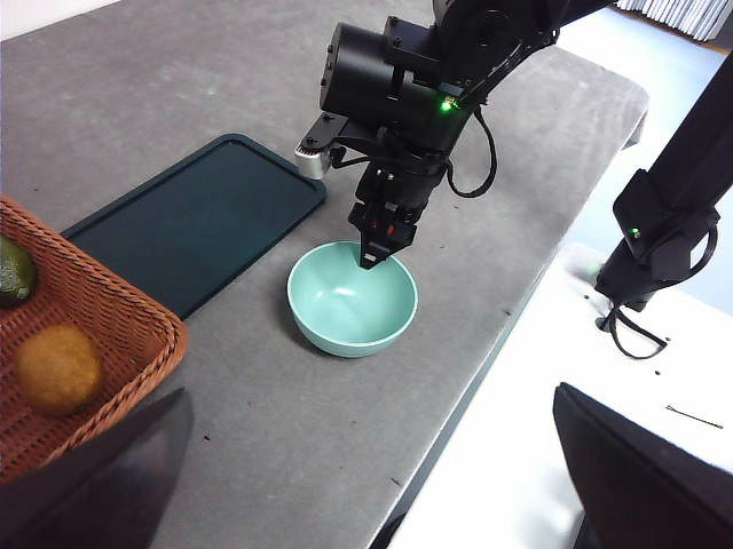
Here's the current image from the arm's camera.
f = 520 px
Query: Give your best guess for how wide the bowl is.
Result: 0.121 m
Query: How far back from the lens is the dark tray?
Result: 0.570 m
Query: Report the depth value at the green fruit.
Result: 0.437 m
Query: Tell me the distance from the viewpoint to the bowl.
Result: 0.523 m
